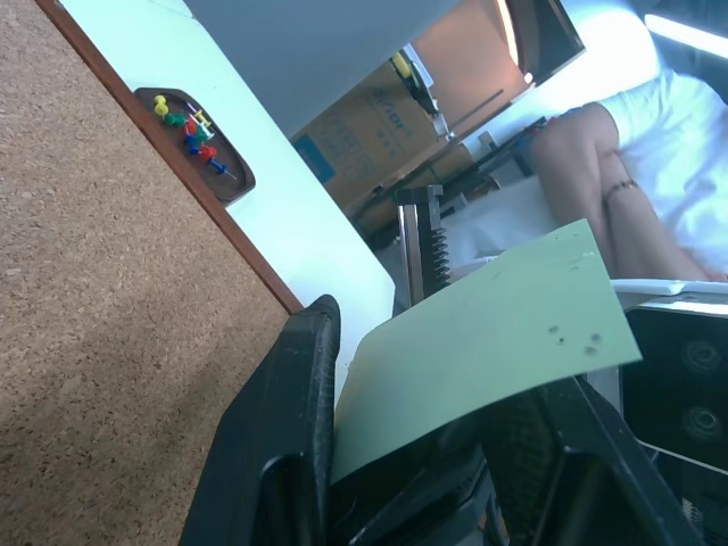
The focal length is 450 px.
Estimate depth: the pushpins seen at x=192, y=122.
1. 315 mm 2. 709 mm 3. 472 mm
1
Report the point-to-point distance between the point at x=148, y=521 and the pushpins seen at x=192, y=122.
1. 554 mm 2. 264 mm
2
How far off is the point at x=595, y=309 from the point at x=154, y=389?
1. 321 mm 2. 151 mm
2
